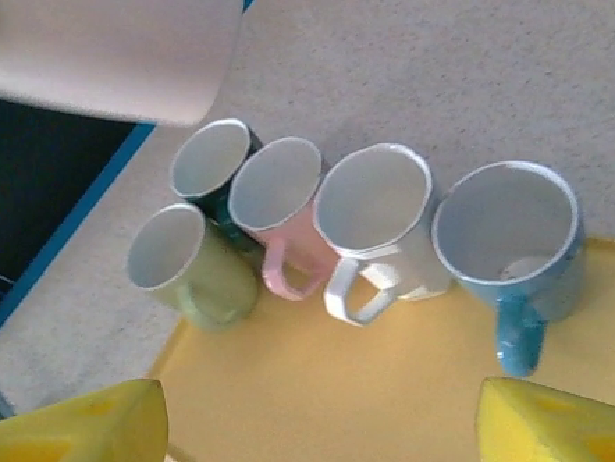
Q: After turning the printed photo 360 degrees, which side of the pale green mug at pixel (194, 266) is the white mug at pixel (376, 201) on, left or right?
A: right
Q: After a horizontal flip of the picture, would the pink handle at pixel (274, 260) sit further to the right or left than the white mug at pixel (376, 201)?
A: right
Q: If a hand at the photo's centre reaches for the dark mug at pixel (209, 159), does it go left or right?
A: left
